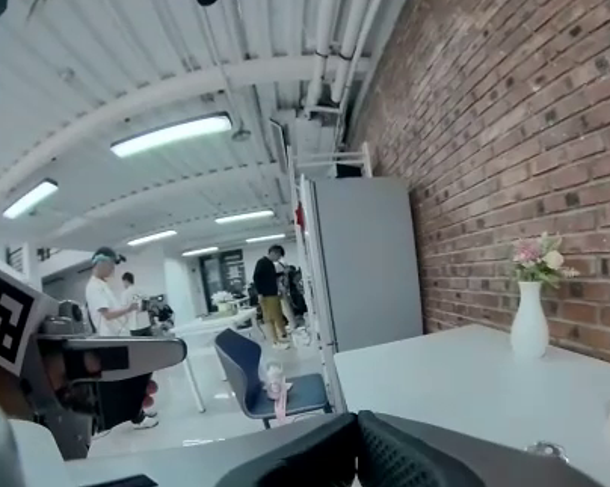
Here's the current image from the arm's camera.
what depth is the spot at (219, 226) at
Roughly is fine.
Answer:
The camera is 431 centimetres from the spot at (219, 226).
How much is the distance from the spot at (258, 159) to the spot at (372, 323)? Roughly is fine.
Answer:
approx 319 centimetres
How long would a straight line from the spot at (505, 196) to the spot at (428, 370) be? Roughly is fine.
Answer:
About 63 centimetres.
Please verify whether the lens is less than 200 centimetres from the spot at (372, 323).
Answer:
yes
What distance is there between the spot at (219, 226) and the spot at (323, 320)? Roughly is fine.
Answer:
roughly 369 centimetres
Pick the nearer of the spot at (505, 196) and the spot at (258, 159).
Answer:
I'd say the spot at (505, 196).
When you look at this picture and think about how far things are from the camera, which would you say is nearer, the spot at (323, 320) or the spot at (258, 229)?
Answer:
It's the spot at (323, 320).
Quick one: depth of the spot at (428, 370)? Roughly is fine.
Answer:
Somewhere near 47 centimetres.
